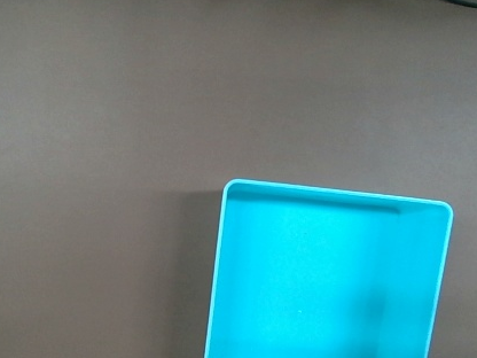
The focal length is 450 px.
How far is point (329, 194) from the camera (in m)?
0.47
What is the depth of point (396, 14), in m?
0.54
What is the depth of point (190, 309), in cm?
58.2
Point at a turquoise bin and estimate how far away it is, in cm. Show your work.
Position in the image: (328, 279)
Edges: (209, 319), (429, 344)
Size in pixels = √((429 − 209)² + (344 − 319)²) = 221 px
True size ≈ 25.6 cm
Distance = focal length × true size / size in pixels = 450 × 25.6 / 221 = 52.1 cm
